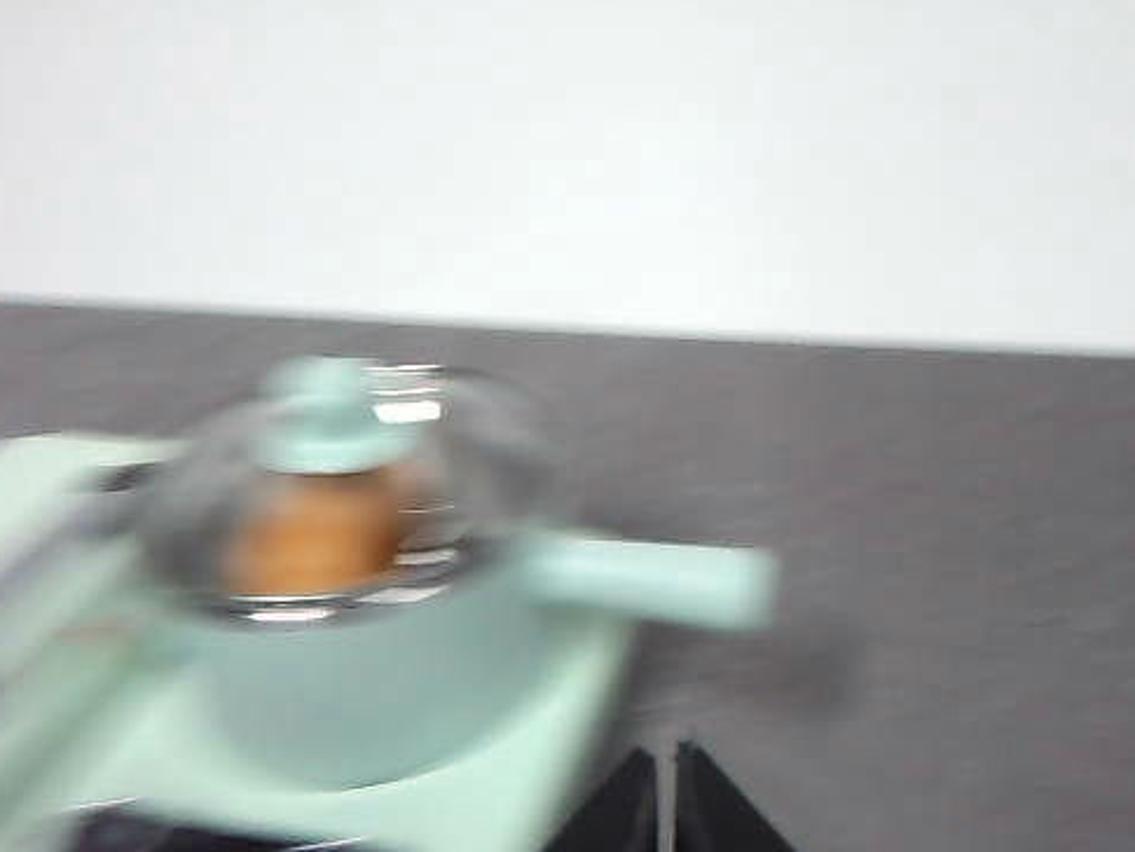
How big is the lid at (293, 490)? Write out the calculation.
Physical span ~ 15.6 cm
Endpoints: (146, 490), (553, 490)
Span in the image = 553 - 146 = 407 px
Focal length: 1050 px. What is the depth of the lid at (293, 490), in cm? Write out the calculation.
Depth = focal length * physical span / span in the image = 1050 * 15.6 / 407 = 40.2 cm
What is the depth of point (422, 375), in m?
0.445
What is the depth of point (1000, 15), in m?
0.634
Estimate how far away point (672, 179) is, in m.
0.736
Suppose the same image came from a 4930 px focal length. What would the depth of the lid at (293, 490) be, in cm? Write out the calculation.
Depth = focal length * physical span / span in the image = 4930 * 15.6 / 407 = 189.0 cm
